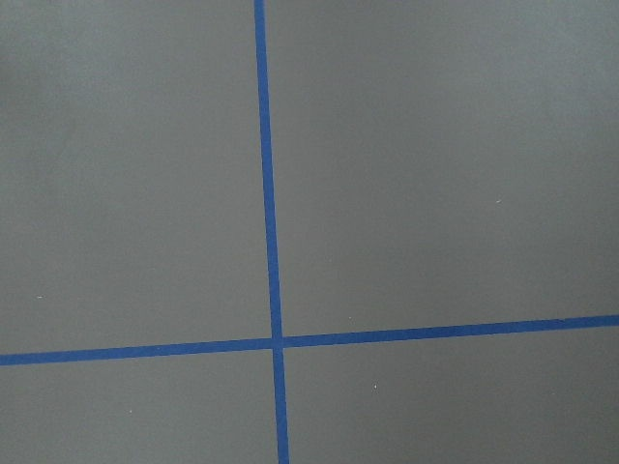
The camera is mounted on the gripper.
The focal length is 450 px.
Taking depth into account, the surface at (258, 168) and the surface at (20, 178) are 24.3 cm apart.
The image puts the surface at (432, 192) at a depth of 44.0 cm.
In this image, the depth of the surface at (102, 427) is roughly 42.6 cm.
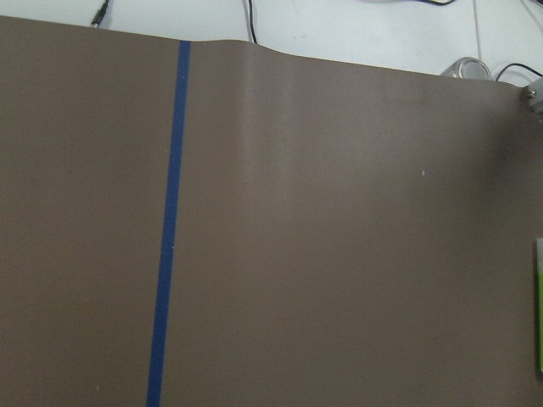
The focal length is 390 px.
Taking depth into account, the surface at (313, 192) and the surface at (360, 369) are 15.9 cm apart.
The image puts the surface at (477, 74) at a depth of 49.8 cm.
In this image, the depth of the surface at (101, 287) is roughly 30.9 cm.
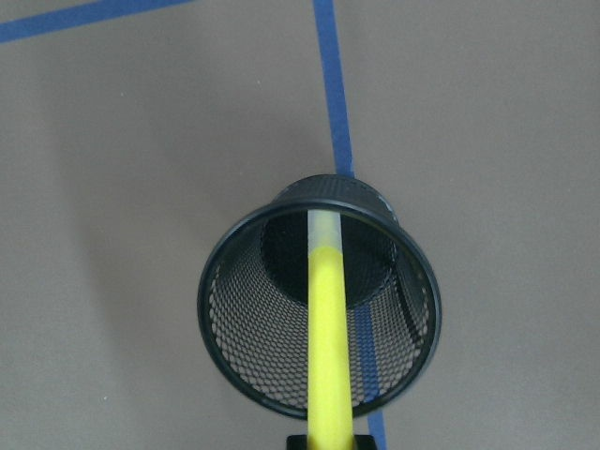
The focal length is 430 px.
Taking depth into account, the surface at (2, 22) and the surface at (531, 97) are 28.9 cm apart.
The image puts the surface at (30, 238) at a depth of 27.2 cm.
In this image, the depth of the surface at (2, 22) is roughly 24.1 cm.
